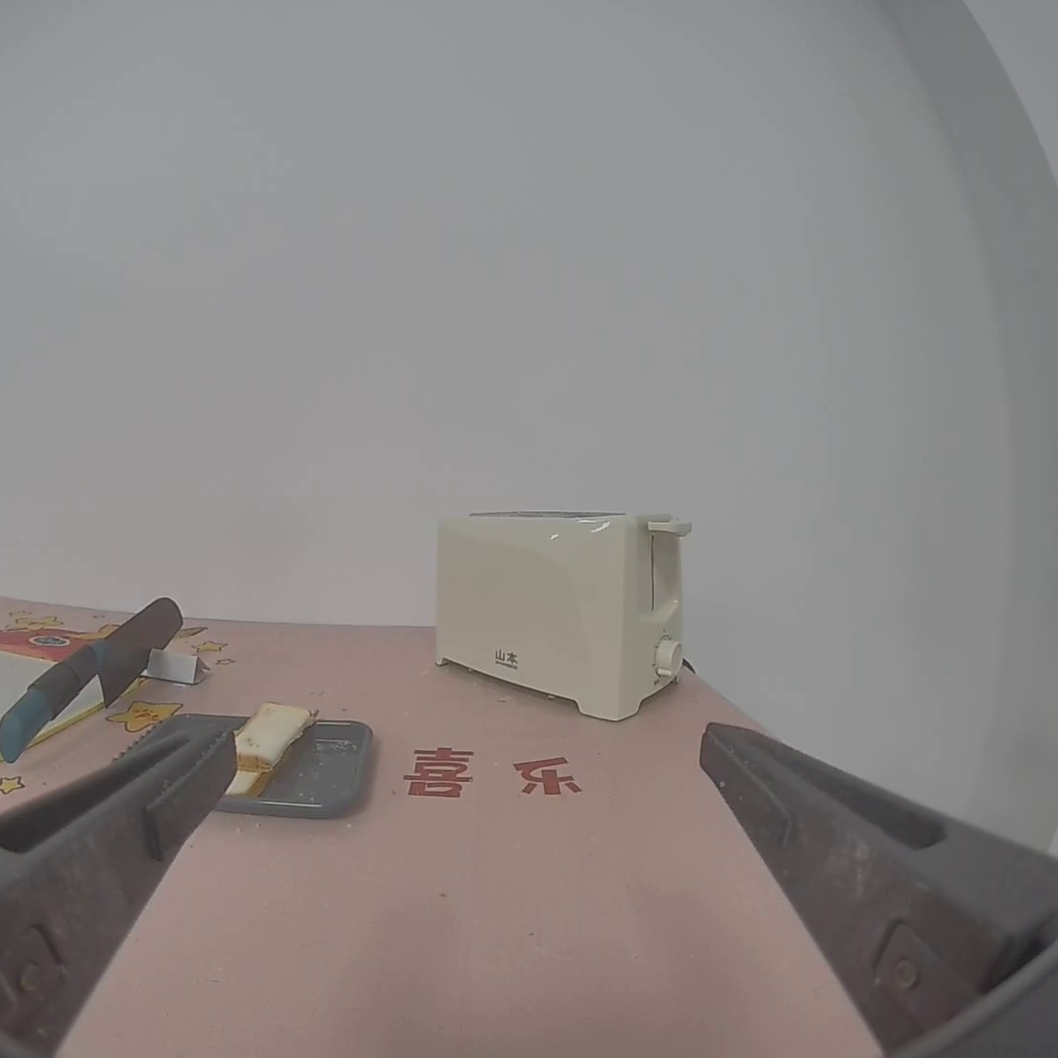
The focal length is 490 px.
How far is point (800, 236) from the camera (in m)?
0.661
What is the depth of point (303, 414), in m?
0.667
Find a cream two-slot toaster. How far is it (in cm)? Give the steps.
Position in the image: (545, 602)
Endpoints: (555, 695), (564, 513)
Span in the image = √((564 - 555)² + (695 - 513)²) = 182 px
Actual span ≈ 15.3 cm
Distance from the camera = focal length × actual span / span in the image = 490 × 15.3 / 182 = 41.2 cm
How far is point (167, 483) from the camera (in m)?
0.668
